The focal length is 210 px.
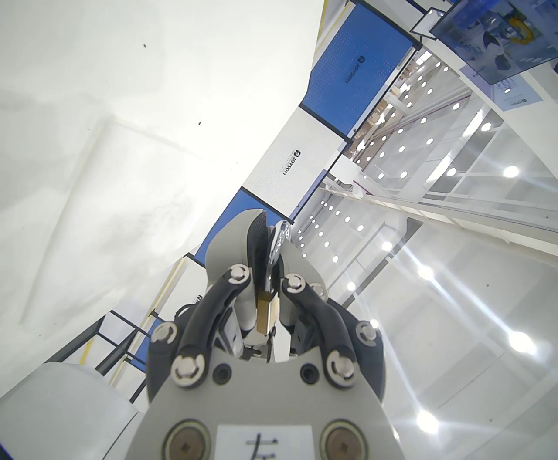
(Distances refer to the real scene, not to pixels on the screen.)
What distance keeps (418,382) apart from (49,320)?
7.147 m

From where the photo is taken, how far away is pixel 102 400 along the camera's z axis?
334 millimetres

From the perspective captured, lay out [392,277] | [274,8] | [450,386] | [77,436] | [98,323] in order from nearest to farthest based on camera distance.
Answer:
[274,8]
[77,436]
[98,323]
[450,386]
[392,277]

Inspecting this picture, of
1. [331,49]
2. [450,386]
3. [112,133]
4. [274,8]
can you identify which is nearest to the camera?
[112,133]

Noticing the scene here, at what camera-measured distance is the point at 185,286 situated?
166.05 inches

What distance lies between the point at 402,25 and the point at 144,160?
12.415 ft

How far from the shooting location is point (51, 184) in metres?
0.118

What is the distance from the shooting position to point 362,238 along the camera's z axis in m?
8.171

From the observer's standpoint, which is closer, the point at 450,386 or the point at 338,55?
the point at 338,55

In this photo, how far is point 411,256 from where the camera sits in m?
6.095

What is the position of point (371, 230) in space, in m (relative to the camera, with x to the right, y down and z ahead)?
(3.767, 0.001, 7.822)

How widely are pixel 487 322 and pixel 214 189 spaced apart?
6.087m

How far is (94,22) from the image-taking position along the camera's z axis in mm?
84

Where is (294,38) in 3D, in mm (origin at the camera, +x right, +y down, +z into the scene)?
(31, -269, 278)

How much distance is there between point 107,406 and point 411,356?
7.048 m

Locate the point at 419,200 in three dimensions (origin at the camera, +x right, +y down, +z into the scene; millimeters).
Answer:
(4380, -891, 6043)

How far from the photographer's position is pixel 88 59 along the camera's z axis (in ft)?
0.306

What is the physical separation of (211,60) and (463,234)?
656.0 cm

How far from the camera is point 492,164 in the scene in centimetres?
425.3

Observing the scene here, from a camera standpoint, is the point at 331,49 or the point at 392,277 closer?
the point at 331,49

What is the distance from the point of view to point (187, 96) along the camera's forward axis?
0.579 feet

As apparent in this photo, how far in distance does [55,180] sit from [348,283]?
8714 millimetres

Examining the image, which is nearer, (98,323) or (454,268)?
(98,323)
